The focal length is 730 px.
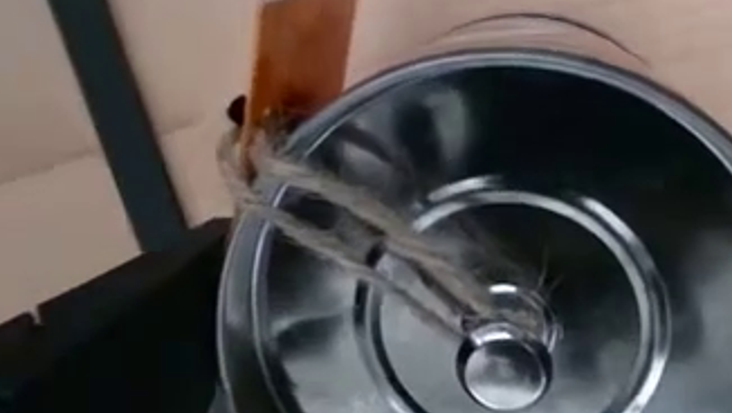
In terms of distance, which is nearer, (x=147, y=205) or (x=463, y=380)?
(x=463, y=380)

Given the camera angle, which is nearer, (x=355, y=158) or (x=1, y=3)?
(x=355, y=158)

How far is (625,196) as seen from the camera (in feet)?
0.277

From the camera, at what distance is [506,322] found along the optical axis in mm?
88

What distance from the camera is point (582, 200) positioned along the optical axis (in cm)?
8.6

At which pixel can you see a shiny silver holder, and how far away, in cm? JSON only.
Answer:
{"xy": [504, 328], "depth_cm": 8.8}

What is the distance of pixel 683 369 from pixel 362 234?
1.70 inches

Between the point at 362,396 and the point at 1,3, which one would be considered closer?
the point at 362,396

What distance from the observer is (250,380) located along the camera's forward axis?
0.098 m

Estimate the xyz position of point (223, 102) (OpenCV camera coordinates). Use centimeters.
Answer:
(-3.6, -2.7, 18.8)

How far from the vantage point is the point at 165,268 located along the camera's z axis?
0.091m

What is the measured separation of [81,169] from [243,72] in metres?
0.056

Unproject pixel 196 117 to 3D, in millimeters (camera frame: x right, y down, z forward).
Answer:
(-43, -23, 191)

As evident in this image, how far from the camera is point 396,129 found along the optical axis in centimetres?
8.6

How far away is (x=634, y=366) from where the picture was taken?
90 millimetres

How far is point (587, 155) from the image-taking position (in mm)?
84

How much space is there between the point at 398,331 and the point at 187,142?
0.382ft

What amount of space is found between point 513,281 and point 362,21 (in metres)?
0.102
